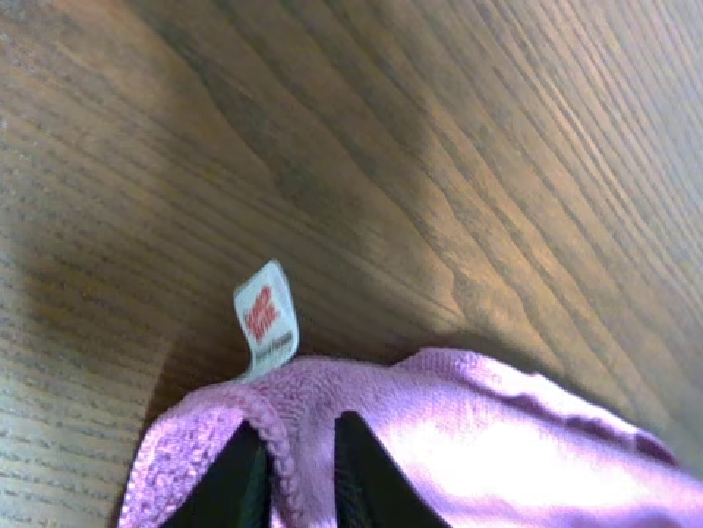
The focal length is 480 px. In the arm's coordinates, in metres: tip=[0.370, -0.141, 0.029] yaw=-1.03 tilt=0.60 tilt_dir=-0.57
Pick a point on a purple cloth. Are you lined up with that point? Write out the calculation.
Purple cloth: at (517, 456)
Going straight down, the gripper lands at: (214, 365)
Offset right in the image ≈ 0.115 m
Offset up in the image ≈ -0.056 m
Image right, in the arm's axes = (cos(yaw), sin(yaw)) = (cos(-1.03), sin(-1.03)) = (0.515, -0.857)
Image up, in the arm's axes = (-sin(yaw), cos(yaw)) = (0.857, 0.515)
Move = offset right * image right + offset up * image up = 0.115 * (0.515, -0.857) + (-0.056) * (0.857, 0.515) = (0.011, -0.127) m
New position = tip + move = (0.370, -0.141) + (0.011, -0.127) = (0.381, -0.268) m
Length of the move = sqrt(0.011^2 + (-0.127)^2) = 0.127 m
Lined up (within 0.02 m)? 0.127 >= 0.02, so no
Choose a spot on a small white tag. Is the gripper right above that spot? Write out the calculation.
Small white tag: at (264, 302)
Going straight down, the gripper lands at: (214, 365)
Offset right in the image ≈ 0.013 m
Offset up in the image ≈ 0.016 m
Image right, in the arm's axes = (cos(yaw), sin(yaw)) = (cos(-1.03), sin(-1.03)) = (0.515, -0.857)
Image up, in the arm's axes = (-sin(yaw), cos(yaw)) = (0.857, 0.515)
Move = offset right * image right + offset up * image up = 0.013 * (0.515, -0.857) + 0.016 * (0.857, 0.515) = (0.020, -0.003) m
New position = tip + move = (0.370, -0.141) + (0.020, -0.003) = (0.390, -0.144) m
Length of the move = sqrt(0.020^2 + (-0.003)^2) = 0.02022 m
Lined up (within 0.02 m)? 0.02022 >= 0.02, so no
